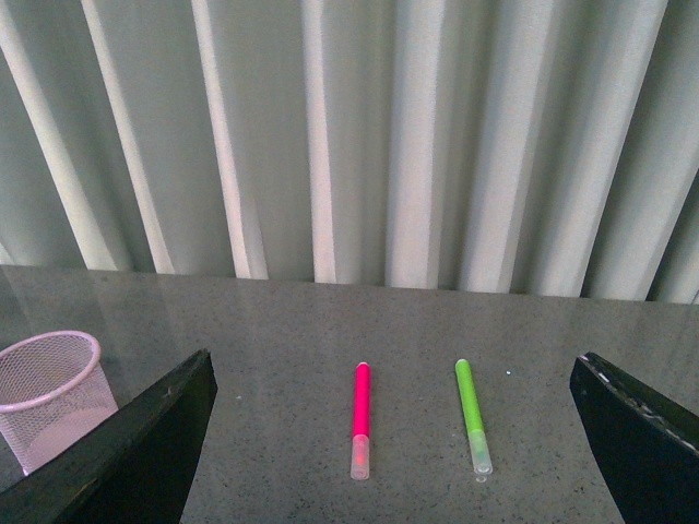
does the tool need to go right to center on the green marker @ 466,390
yes
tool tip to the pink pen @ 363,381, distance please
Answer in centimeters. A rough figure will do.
37 cm
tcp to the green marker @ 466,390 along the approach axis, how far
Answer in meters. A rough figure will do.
0.25 m
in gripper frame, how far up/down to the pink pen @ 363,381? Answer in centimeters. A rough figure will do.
down 26 cm
